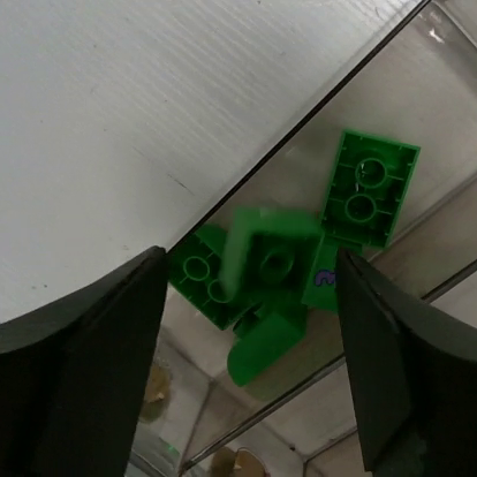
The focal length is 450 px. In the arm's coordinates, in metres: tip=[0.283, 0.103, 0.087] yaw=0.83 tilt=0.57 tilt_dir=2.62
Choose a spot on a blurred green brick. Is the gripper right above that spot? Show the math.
Blurred green brick: pixel (267, 258)
Spot straight below the gripper: (279, 191)
Offset right in the image ≈ -0.002 m
Offset up in the image ≈ -0.023 m
Image right, in the arm's axes = (cos(yaw), sin(yaw)) = (cos(0.83), sin(0.83)) = (0.675, 0.738)
Image up, in the arm's axes = (-sin(yaw), cos(yaw)) = (-0.738, 0.675)
Move = offset right * image right + offset up * image up = -0.002 * (0.675, 0.738) + (-0.023) * (-0.738, 0.675) = (0.016, -0.017) m
Goal = tip + move = (0.283, 0.103) + (0.016, -0.017) = (0.299, 0.086) m
Distance to move = sqrt(0.016^2 + (-0.017)^2) = 0.023 m
Lined up (within 0.02 m)? 0.023 >= 0.02, so no
